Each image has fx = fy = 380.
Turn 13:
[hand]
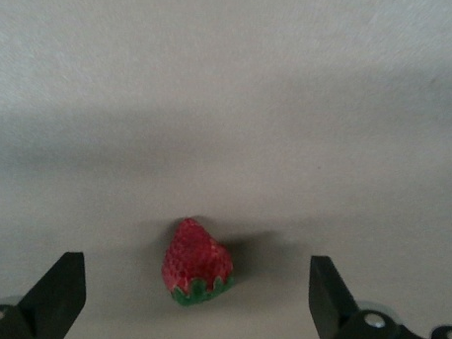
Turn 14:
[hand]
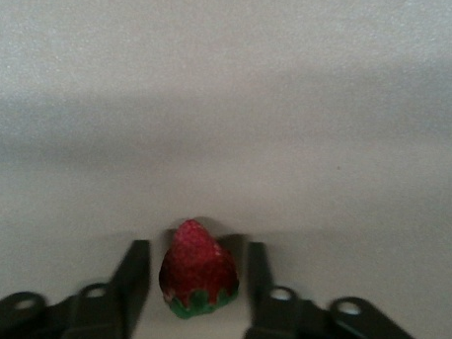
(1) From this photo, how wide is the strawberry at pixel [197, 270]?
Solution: 0.030 m.
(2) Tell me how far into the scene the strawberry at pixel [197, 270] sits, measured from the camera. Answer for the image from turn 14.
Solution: 0.142 m.
